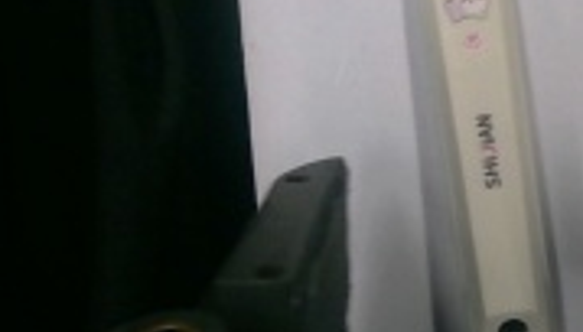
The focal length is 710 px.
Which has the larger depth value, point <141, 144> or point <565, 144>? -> Point <141, 144>.
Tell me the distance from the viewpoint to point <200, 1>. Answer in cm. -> 16.0 cm.
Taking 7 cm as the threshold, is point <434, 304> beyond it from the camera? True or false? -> True.
